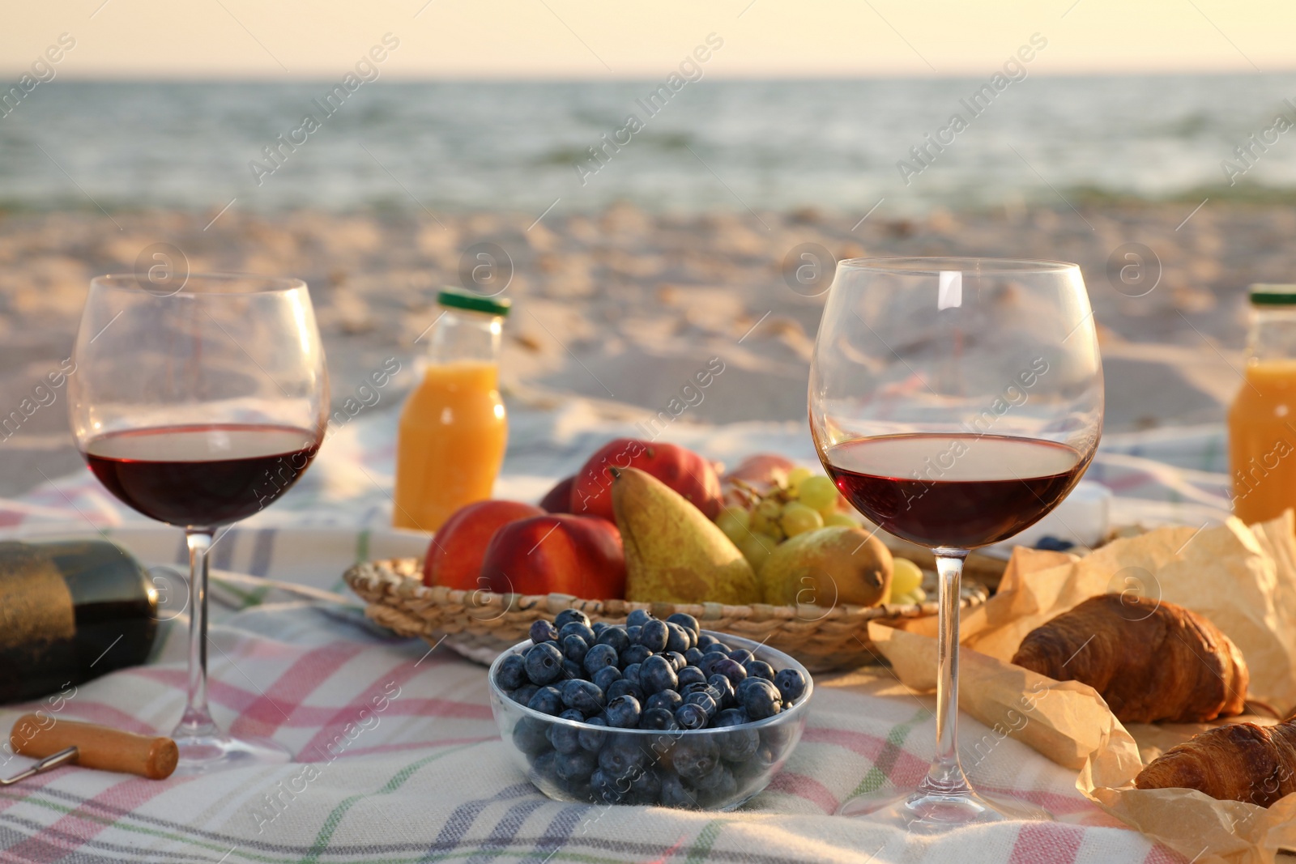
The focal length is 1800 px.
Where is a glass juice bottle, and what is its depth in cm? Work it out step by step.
Pixel: (454, 416)
Edge pixels: (428, 530), (477, 297)
Size in the image = √((477 − 428)² + (530 − 297)²) = 238 px
Actual size ≈ 15.0 cm
Depth = focal length × actual size / size in the image = 1800 × 15.0 / 238 = 113.4 cm
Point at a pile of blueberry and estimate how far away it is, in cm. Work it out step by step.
Pixel: (645, 700)
Edge pixels: (496, 682), (790, 731)
Size in the image = √((790 − 496)² + (731 − 682)²) = 298 px
Actual size ≈ 11.9 cm
Depth = focal length × actual size / size in the image = 1800 × 11.9 / 298 = 71.9 cm
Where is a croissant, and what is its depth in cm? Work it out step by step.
Pixel: (1142, 658)
Edge pixels: (1028, 635), (1246, 682)
Size in the image = √((1246 − 1028)² + (682 − 635)²) = 223 px
Actual size ≈ 10.0 cm
Depth = focal length × actual size / size in the image = 1800 × 10.0 / 223 = 80.7 cm
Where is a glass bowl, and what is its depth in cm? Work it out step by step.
Pixel: (654, 751)
Edge pixels: (509, 753), (795, 747)
Size in the image = √((795 − 509)² + (753 − 747)²) = 286 px
Actual size ≈ 11.3 cm
Depth = focal length × actual size / size in the image = 1800 × 11.3 / 286 = 71.1 cm
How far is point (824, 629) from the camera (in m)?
0.851
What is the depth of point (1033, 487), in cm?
68.4
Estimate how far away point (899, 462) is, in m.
0.688
